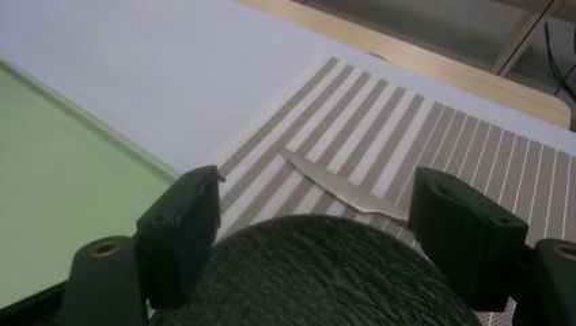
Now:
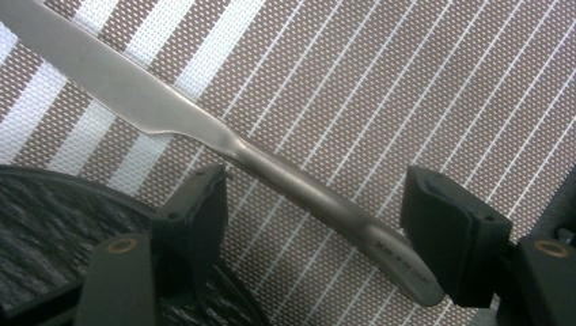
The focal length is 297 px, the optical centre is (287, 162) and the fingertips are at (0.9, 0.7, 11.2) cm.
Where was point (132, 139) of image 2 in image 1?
[354, 216]
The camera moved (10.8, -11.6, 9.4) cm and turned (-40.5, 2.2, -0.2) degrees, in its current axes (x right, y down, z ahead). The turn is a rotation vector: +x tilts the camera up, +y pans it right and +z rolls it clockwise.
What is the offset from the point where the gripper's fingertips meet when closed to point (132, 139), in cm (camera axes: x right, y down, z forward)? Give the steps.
In image 1: (354, 216)
Lens distortion: small
Corrected for the turn = (354, 216) rotated by (40.5, -2.2, 0.2) degrees = (350, -10)
Shift in x = 350 − 132 = 218 px
Pixels from centre = 350 − 287 = 63 px
Depth = (focal length × move right − pixels from centre × move ahead) / shift = (297 × 10.8 − 63 × 9.4) / 218 = (3207.6 − 592.2) / 218 = 2615.4 / 218 = 12.0 cm
Right of the camera = (x − centre x) × depth / focal length = (132 − 287) × 12.0 / 297 = -6.3 cm
Down from the camera = (y − centre y) × depth / focal length = (139 − 162) × 12.0 / 297 = -0.9 cm
Offset = (right, down, depth) − fingertips = (-6.3, -0.9, 12.0) − (0.9, 0.7, 11.2) = (-7.2, -1.6, 0.8) cm
Would closing now pinch that exact spot? no
